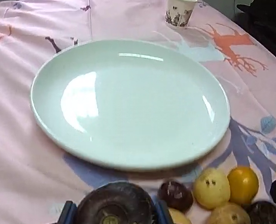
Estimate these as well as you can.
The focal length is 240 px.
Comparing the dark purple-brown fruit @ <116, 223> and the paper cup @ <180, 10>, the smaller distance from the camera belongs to the dark purple-brown fruit.
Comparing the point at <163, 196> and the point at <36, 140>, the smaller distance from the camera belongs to the point at <163, 196>.
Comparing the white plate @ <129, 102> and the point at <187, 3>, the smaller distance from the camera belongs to the white plate @ <129, 102>.
